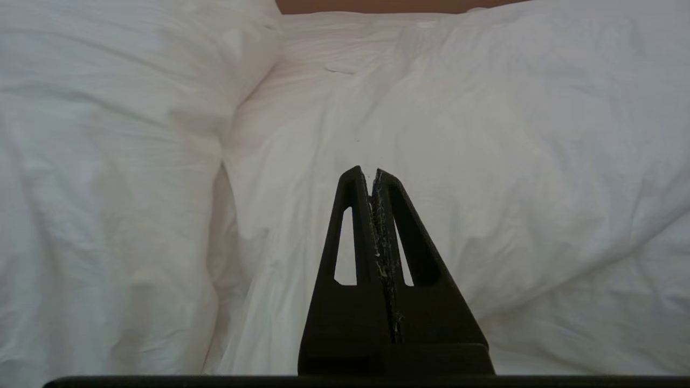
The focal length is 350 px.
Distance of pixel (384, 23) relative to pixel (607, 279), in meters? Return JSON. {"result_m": 1.139}
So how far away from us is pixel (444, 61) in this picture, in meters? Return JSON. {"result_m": 0.466}
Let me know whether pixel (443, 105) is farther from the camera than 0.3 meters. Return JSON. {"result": true}
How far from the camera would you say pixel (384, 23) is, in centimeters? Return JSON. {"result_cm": 124.4}
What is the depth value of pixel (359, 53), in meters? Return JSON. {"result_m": 0.805}
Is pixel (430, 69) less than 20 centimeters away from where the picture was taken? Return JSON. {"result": false}
